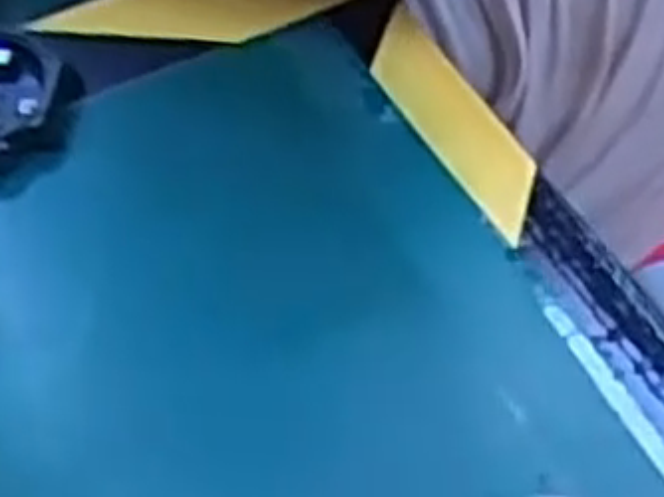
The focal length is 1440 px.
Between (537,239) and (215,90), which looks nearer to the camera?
(537,239)

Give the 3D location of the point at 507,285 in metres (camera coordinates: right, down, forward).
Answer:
(0.045, 0.009, 0.363)

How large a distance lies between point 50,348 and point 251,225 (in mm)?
62

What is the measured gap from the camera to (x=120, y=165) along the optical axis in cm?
39.4

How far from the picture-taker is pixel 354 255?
1.237 feet

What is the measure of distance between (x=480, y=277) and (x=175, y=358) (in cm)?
8.2

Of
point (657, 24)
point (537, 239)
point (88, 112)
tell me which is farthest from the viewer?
point (657, 24)

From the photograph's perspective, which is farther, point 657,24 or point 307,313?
point 657,24

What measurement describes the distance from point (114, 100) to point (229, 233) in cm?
5.5

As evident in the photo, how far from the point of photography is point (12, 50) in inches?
16.37

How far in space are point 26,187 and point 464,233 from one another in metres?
0.118

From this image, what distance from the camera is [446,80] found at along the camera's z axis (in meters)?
0.395

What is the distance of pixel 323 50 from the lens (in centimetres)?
41.4

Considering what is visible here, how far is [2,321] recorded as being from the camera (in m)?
0.381

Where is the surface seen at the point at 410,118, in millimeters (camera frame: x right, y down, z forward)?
(21, -36, 393)

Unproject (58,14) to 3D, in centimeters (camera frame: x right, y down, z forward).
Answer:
(-8.2, -7.0, 43.5)

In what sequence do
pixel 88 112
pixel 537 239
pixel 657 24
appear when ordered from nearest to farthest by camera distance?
pixel 537 239 < pixel 88 112 < pixel 657 24

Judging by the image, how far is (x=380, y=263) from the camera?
375mm

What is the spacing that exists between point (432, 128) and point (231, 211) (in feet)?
0.194

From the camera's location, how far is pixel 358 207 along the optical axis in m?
0.382

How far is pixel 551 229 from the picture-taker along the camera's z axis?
0.365 metres

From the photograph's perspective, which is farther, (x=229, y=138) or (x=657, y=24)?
(x=657, y=24)

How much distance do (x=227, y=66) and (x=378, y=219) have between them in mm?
73
